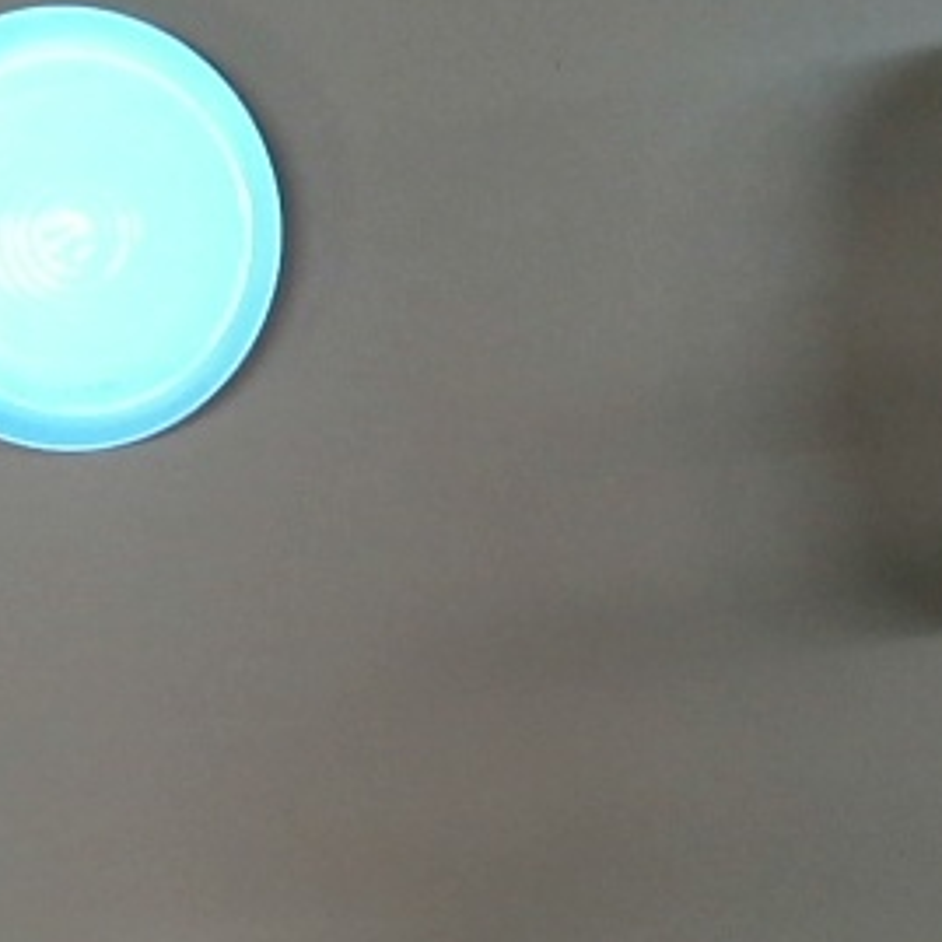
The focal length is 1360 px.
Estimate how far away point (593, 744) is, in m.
0.64
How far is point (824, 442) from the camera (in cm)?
60.9
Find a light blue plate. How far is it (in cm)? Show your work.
Location: (68, 204)
Edges: (66, 8), (66, 449)
Size in pixels = 449 - 8 = 441 px
Physical size ≈ 18.5 cm
Distance from the camera = focal length · physical size / size in pixels = 1360 · 18.5 / 441 = 57.1 cm
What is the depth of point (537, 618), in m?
0.63
